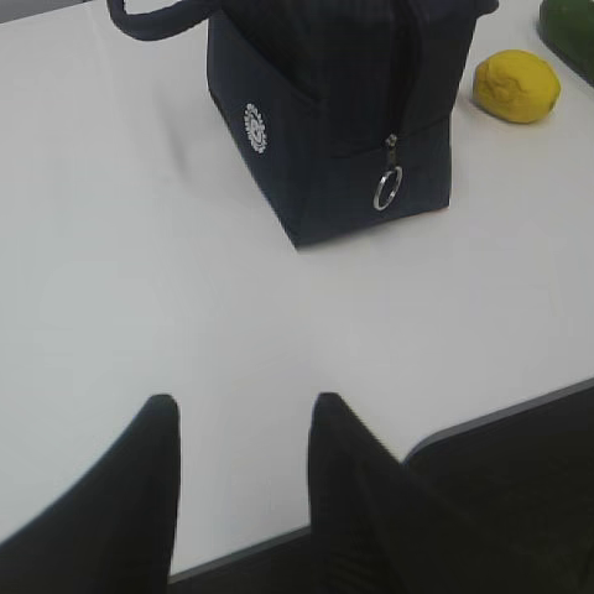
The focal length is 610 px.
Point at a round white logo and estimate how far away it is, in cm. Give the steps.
Pixel: (254, 123)
Edge pixels: (249, 104), (262, 153)
Apparent size = √((262 - 249)² + (153 - 104)²) = 51 px
Actual size ≈ 3.6 cm
Depth = focal length · actual size / apparent size = 610 · 3.6 / 51 = 43.1 cm
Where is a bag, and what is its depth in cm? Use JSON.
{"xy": [334, 92], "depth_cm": 35.1}
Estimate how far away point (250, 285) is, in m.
0.434
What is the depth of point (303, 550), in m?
0.329
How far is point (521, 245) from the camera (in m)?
0.434
